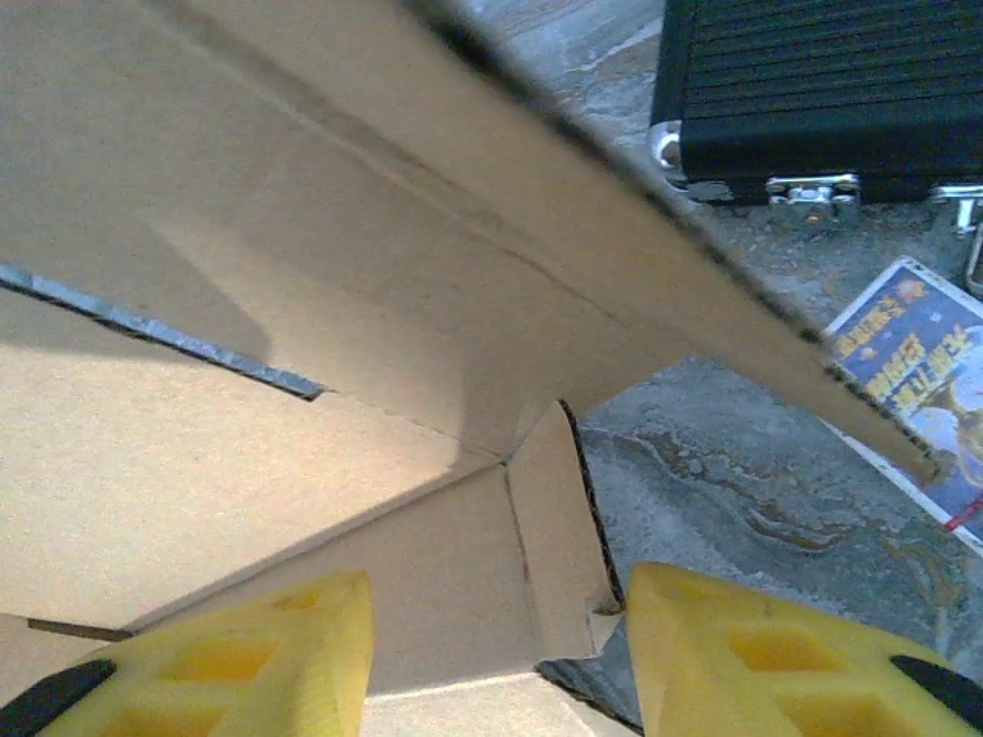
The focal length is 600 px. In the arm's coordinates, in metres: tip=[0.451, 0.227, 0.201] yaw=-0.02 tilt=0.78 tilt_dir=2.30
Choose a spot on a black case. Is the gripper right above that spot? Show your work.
Black case: at (814, 92)
Spot straight below the gripper: (748, 491)
Error right in the image ≈ 0.041 m
Error up in the image ≈ 0.123 m
Image right, in the arm's axes = (cos(yaw), sin(yaw)) = (cos(-0.02), sin(-0.02)) = (1.000, -0.020)
Image up, in the arm's axes = (-sin(yaw), cos(yaw)) = (0.020, 1.000)
Move = error right × image right + error up × image up = 0.041 × (1.000, -0.020) + 0.123 × (0.020, 1.000) = (0.043, 0.122) m
Target = tip + move = (0.451, 0.227) + (0.043, 0.122) = (0.494, 0.349) m
Length of the move = √(0.043² + 0.122²) = 0.129 m
Lined up (within 0.02 m)? 0.129 ≥ 0.02, so no
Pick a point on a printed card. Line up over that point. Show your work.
Printed card: at (922, 369)
Spot straight below the gripper: (748, 491)
Error right in the image ≈ 0.061 m
Error up in the image ≈ 0.043 m
Image right, in the arm's axes = (cos(yaw), sin(yaw)) = (cos(-0.02), sin(-0.02)) = (1.000, -0.020)
Image up, in the arm's axes = (-sin(yaw), cos(yaw)) = (0.020, 1.000)
Move = error right × image right + error up × image up = 0.061 × (1.000, -0.020) + 0.043 × (0.020, 1.000) = (0.062, 0.042) m
Target = tip + move = (0.451, 0.227) + (0.062, 0.042) = (0.513, 0.269) m
Length of the move = √(0.062² + 0.042²) = 0.075 m
Lined up before moving (within 0.02 m)? 0.075 ≥ 0.02, so no
